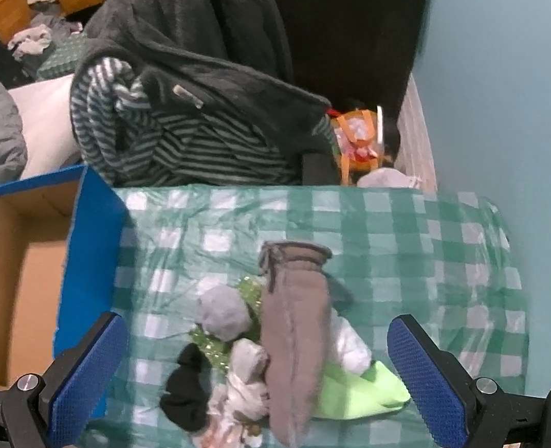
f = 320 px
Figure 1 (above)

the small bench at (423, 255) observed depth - 0.373 meters
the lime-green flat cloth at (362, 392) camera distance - 0.290 meters
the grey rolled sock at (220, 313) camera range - 0.310 meters
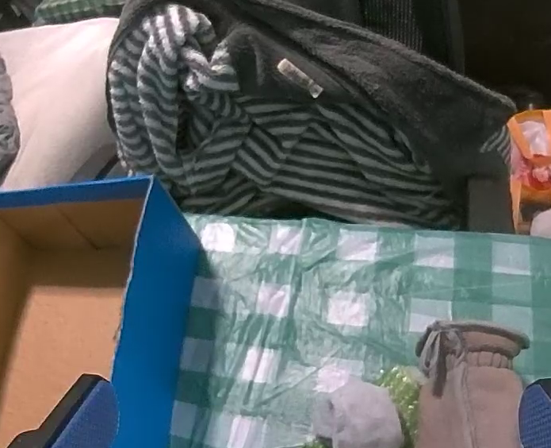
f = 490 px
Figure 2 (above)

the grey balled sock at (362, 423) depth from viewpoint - 0.306 meters
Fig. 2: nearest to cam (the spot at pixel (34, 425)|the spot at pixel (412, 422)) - The spot at pixel (412, 422)
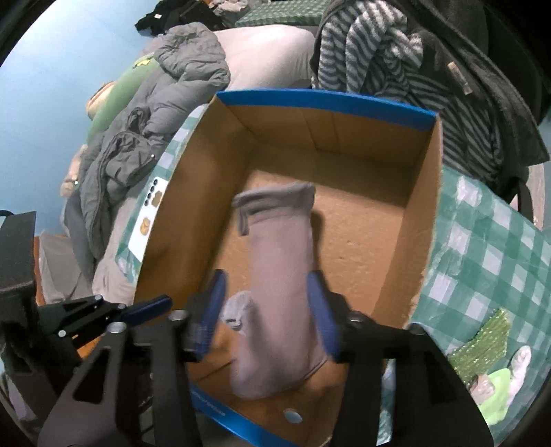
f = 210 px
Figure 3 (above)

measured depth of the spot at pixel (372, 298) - 0.199 meters
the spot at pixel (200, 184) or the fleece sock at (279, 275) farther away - The spot at pixel (200, 184)
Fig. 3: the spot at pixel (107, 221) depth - 0.855 meters
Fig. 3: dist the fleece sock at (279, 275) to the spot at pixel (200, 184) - 0.135 meters
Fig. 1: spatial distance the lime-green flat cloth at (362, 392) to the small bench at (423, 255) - 0.185 meters
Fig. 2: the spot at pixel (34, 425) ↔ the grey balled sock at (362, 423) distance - 0.322 meters
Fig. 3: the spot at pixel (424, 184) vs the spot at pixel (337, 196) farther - The spot at pixel (337, 196)
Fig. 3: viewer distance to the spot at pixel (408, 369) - 0.050 meters
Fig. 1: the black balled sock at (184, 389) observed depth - 0.294 meters
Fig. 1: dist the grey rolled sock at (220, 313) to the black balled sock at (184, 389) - 0.096 meters
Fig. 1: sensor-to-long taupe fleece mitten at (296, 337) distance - 0.263 meters
